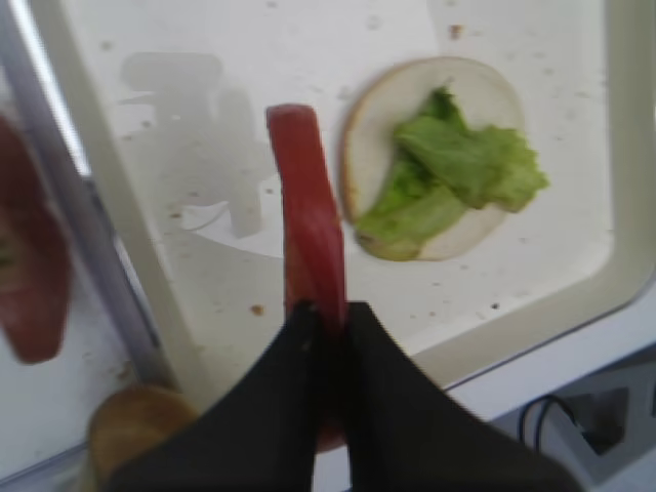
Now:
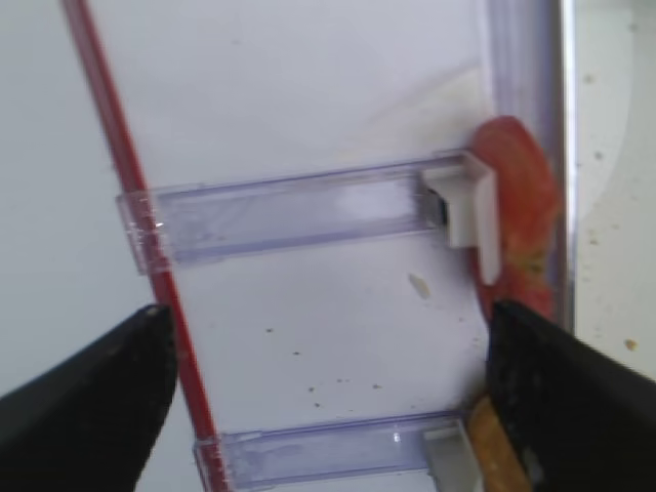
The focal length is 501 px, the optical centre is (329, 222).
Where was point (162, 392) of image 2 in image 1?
on the gripper
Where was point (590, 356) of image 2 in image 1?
on the gripper
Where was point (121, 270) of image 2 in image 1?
out of view
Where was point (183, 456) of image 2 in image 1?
out of view
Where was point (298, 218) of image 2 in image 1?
out of view
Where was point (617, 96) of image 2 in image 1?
[127, 58]
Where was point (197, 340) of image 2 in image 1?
out of view
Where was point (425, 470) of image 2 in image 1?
out of view
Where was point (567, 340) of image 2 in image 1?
on the gripper
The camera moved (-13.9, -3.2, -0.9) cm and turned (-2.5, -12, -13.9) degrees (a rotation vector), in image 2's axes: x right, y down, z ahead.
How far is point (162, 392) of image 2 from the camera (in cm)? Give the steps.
In image 1: it moves with the camera, so can't triangulate
Depth by eye: about 11.2 cm
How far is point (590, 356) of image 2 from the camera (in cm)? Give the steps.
In image 1: it moves with the camera, so can't triangulate
Depth by eye: about 9.0 cm
